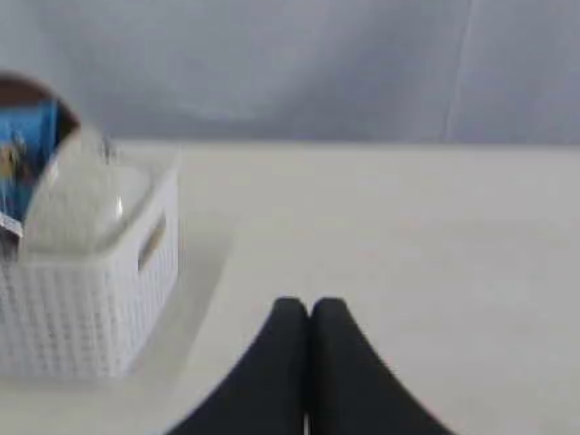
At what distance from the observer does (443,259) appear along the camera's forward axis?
511 mm

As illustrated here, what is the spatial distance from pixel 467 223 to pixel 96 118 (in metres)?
0.694

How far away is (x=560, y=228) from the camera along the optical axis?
0.545 meters

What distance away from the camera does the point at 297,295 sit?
47.9cm

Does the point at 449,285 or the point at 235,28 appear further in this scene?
the point at 235,28

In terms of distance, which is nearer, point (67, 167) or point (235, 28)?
point (67, 167)

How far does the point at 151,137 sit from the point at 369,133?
35.2cm

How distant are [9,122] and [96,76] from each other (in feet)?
1.917

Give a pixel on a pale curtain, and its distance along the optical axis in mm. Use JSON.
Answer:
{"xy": [400, 8], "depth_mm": 908}

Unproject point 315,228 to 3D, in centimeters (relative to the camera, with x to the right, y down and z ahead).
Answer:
(2.1, 1.0, 55.8)

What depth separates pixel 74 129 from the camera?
0.459 m

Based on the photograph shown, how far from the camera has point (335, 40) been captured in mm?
945

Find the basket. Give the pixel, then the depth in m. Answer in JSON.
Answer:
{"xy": [28, 300], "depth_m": 0.379}

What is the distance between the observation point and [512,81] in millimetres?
935

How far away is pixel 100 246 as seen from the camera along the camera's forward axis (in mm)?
417

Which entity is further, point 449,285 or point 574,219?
point 574,219

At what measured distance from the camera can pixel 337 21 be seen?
929 millimetres

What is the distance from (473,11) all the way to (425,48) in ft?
0.269

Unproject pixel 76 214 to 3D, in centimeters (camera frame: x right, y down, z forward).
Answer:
(-13.2, -0.2, 40.6)
